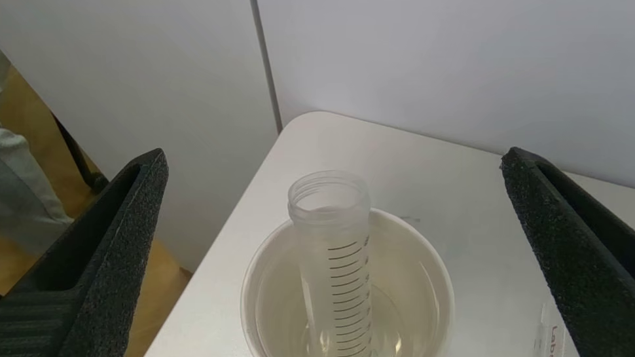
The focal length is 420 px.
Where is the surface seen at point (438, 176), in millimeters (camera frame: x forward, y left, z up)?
(314, -88, 2)

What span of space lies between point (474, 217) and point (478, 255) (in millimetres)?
28

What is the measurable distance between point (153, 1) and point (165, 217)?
57.2cm

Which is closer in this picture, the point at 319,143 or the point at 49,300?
the point at 49,300

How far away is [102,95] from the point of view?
1.736 ft

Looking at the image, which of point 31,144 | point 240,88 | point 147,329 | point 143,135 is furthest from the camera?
point 31,144

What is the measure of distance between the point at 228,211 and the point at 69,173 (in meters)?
0.973

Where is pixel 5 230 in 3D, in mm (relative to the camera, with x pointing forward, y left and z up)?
(822, 631, -106)

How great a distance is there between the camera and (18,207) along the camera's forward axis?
797mm

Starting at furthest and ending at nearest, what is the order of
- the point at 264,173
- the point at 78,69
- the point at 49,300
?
the point at 78,69 → the point at 264,173 → the point at 49,300

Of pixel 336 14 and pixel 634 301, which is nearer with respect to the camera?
pixel 634 301

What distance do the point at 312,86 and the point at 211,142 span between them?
0.199 metres

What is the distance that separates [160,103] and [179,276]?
737mm

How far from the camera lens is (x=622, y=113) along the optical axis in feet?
0.834

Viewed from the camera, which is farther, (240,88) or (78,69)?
(78,69)

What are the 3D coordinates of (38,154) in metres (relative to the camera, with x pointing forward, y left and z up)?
(1.403, 0.960, 0.081)

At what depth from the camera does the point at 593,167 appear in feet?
0.956

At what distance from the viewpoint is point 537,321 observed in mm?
245

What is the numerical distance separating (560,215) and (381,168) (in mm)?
228

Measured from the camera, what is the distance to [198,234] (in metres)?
0.820

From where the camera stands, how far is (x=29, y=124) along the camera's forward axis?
1498mm

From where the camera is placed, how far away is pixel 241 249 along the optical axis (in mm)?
290

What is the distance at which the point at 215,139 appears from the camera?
1.585 ft
